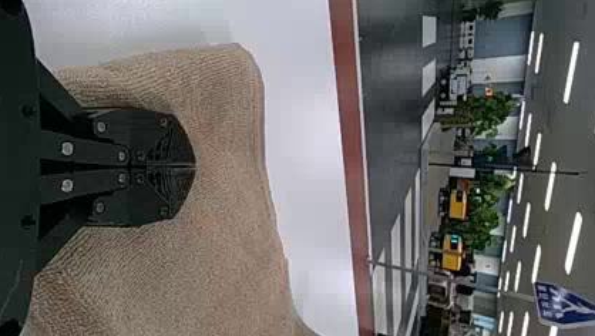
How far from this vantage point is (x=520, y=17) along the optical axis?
11.199 m

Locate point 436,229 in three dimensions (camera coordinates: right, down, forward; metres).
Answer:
(4.187, 1.868, 9.266)

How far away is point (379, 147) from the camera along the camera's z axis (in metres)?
3.710

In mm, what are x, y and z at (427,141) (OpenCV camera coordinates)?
(2851, -578, 6725)

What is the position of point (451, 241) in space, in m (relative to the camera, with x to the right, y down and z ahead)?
(3.738, 1.775, 7.424)

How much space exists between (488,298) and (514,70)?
8.601 meters

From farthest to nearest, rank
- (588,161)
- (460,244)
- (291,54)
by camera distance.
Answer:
(460,244) → (588,161) → (291,54)

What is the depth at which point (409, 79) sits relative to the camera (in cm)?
494.3

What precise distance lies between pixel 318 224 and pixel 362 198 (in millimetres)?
2892

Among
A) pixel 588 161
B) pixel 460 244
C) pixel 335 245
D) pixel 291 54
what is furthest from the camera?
pixel 460 244

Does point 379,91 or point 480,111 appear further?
point 480,111

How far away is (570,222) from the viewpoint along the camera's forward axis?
5.758 meters

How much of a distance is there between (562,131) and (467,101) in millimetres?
2346

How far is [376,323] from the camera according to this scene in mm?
4102

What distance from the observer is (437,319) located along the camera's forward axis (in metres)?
8.324

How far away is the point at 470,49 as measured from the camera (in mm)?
12137

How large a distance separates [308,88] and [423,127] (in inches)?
263.53

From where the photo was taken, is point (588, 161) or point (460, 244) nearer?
point (588, 161)

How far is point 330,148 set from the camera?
0.422 metres

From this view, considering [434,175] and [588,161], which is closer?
[588,161]

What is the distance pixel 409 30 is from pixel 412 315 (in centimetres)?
581.1

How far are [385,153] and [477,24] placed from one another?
37.044 feet

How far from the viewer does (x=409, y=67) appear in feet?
16.044
